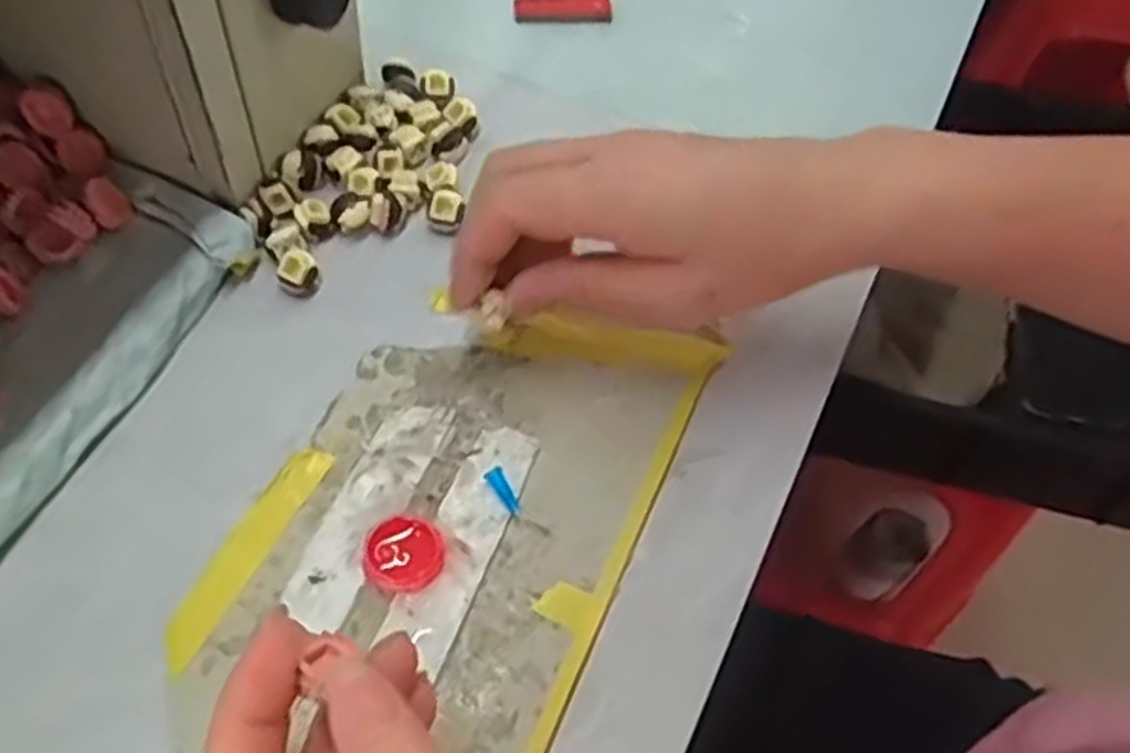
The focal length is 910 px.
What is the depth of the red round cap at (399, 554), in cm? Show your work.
Opposite edges: (362, 555), (446, 555)
Actual span ≈ 2.9 cm
Span in pixels = 446 - 362 = 84 px
Depth = focal length · actual span / span in pixels = 910 · 2.9 / 84 = 31.4 cm
